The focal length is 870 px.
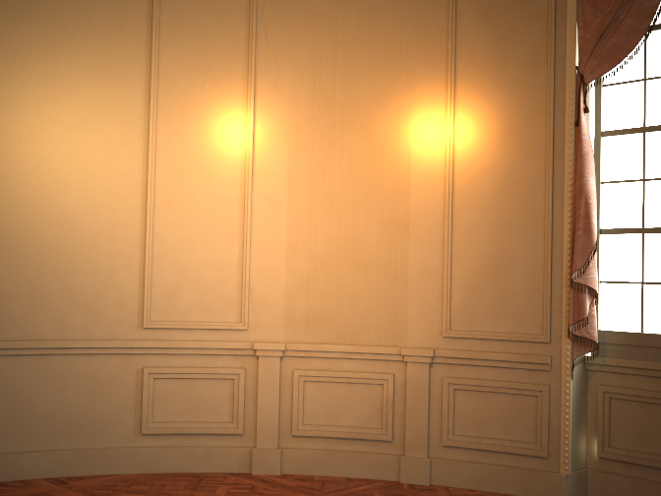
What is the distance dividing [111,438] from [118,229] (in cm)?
139

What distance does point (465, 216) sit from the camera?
227 inches

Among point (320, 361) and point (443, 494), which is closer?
point (443, 494)

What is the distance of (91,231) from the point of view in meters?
5.77

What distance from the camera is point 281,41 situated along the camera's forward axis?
6043 millimetres

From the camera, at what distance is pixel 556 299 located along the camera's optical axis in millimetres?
5469

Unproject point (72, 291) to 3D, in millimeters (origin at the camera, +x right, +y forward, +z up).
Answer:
(-1704, 5718, -289)

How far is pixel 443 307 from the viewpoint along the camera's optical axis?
5.79 m

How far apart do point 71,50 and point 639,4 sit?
359 cm

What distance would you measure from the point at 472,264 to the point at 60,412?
113 inches

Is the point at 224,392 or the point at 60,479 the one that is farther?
the point at 224,392

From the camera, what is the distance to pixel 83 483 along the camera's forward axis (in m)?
5.48

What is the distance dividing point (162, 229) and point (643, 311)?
314cm

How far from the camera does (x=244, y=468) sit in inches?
233

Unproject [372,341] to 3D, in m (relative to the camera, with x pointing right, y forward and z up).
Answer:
(0.28, 5.91, -0.64)

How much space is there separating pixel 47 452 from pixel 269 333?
1631mm

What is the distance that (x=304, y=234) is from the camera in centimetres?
599

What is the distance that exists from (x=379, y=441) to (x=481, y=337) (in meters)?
0.99

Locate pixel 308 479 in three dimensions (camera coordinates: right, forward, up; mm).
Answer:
(-148, 5778, -1534)

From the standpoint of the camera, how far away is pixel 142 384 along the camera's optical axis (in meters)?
5.85
